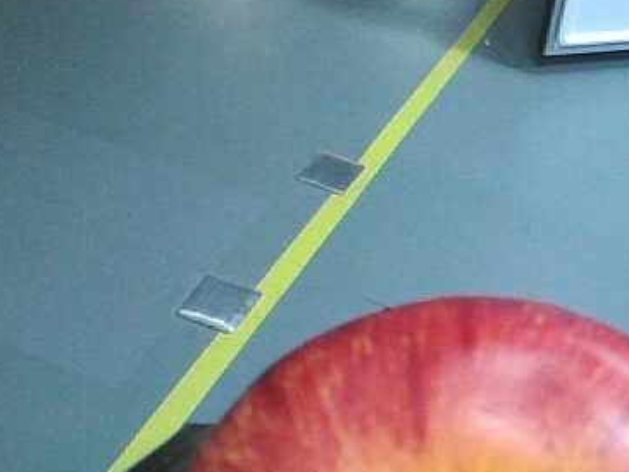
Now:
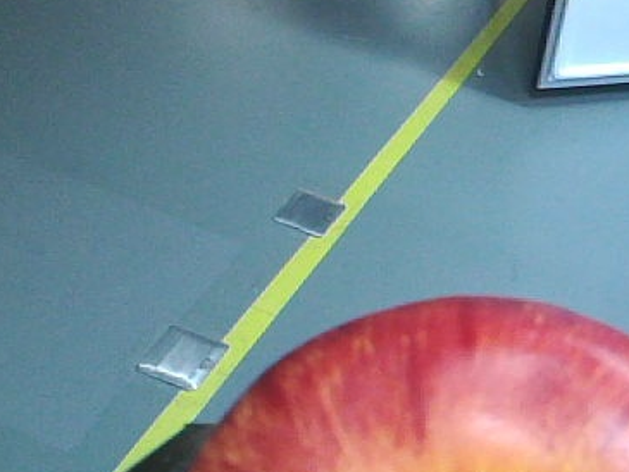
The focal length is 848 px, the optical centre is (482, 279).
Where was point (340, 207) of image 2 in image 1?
[359, 167]
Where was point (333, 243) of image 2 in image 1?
[354, 201]
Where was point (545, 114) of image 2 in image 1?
[551, 80]
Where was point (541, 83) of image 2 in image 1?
[548, 50]
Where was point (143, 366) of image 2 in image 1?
[183, 311]
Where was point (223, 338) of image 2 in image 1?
[256, 286]
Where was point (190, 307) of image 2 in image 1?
[222, 258]
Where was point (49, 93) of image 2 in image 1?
[75, 63]
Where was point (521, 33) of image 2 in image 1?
[524, 5]
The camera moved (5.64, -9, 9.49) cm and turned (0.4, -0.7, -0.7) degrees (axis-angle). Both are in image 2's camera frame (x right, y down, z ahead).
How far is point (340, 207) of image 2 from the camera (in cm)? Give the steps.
In image 1: (359, 167)
Lens distortion: small
Without the rotation = (359, 167) rotated by (-0.4, 0.7, 0.7) degrees = (371, 172)
Disparity in y = 172 - 207 = -35 px
Pixels from centre = 172 - 279 = -107 px
Depth = (focal length * move down - pixels from centre * move ahead) / disparity = (848 * (-9) - (-107) * 9.49) / (-35) = (-7632 - (-1015.43)) / (-35) = -6616.57 / (-35) = 189.0 cm
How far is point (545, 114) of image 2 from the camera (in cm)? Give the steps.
In image 1: (551, 80)
Lens distortion: small
Without the rotation = (551, 80) rotated by (-0.4, 0.7, 0.7) degrees = (564, 87)
Disparity in y = 87 - 114 = -27 px
Pixels from centre = 87 - 279 = -192 px
Depth = (focal length * move down - pixels from centre * move ahead) / disparity = (848 * (-9) - (-192) * 9.49) / (-27) = (-7632 - (-1822.08)) / (-27) = -5809.92 / (-27) = 215.2 cm
